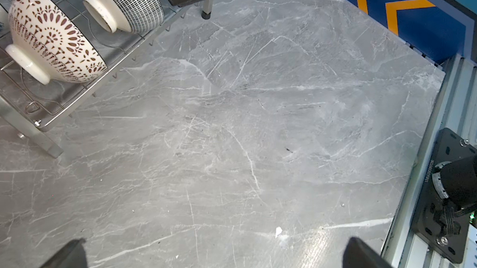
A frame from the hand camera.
What lateral offset separates the leaf-patterned bowl at [49, 46] from the gripper's fingertips in inches?
left: 6.3 in

Please estimate how far the leaf-patterned bowl at [49, 46] lies ahead of the gripper tips along its pointing axis. Use inches.
approximately 7.5 in

